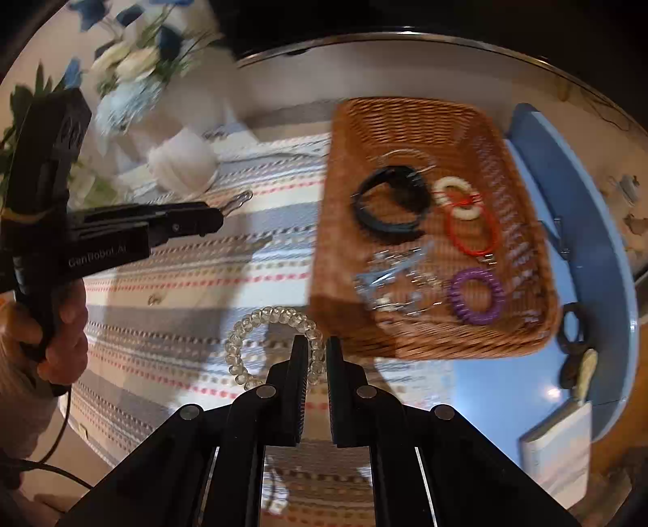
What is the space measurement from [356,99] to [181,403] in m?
0.408

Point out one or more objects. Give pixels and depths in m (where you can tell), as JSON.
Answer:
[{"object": "wicker basket", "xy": [344, 203], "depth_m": 0.200}, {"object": "clear spiral hair tie", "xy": [267, 345]}, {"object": "red ring", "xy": [472, 233]}, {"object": "purple spiral tie", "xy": [478, 296]}, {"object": "cream ring", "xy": [458, 197]}, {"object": "white box", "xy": [559, 450]}]

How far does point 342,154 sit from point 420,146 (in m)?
0.129

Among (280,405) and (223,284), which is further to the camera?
(223,284)

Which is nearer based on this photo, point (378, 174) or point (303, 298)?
point (378, 174)

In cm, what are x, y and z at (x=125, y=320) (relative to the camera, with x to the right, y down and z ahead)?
(-29.1, 6.5, 28.9)

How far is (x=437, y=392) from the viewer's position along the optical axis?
17.4cm

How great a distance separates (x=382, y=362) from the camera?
19.6 centimetres

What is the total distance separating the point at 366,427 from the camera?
0.068 m

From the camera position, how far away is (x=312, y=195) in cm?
28.5

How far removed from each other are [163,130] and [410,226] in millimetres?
321

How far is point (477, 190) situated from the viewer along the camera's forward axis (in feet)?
0.723

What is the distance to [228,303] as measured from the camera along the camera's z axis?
25.5 centimetres

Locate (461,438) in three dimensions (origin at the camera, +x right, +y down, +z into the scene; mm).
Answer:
(41, 47, 52)

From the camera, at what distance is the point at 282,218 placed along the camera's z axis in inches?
11.12

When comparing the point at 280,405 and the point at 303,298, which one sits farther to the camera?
the point at 303,298

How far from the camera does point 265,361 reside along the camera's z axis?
22.0cm

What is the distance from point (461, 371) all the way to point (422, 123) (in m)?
0.284
